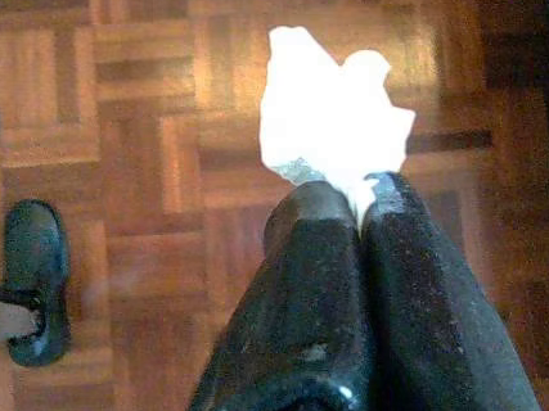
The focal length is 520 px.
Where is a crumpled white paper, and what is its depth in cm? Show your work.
Location: (328, 117)
Endpoints: (261, 103), (405, 150)
Span in pixels = sqrt((405 - 261)^2 + (150 - 103)^2) = 151 px
Physical span ≈ 3.1 cm
Depth = focal length * physical span / span in pixels = 520 * 3.1 / 151 = 10.7 cm
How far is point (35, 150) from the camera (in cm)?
67.9
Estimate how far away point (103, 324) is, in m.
0.673
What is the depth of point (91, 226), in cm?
67.4
